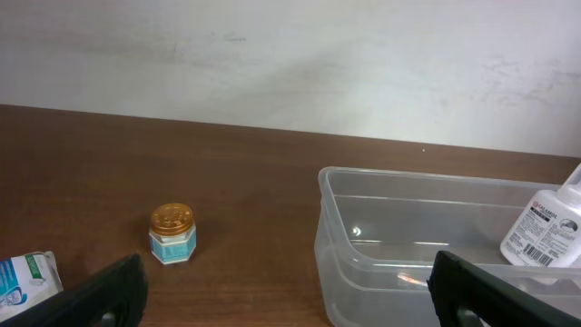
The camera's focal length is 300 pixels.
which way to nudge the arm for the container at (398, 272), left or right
right
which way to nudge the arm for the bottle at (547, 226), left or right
right
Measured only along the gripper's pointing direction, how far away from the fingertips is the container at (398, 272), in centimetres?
8.9 centimetres
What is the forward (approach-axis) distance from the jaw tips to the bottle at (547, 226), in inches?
7.7 inches
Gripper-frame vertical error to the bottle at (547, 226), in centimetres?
13.6 centimetres down
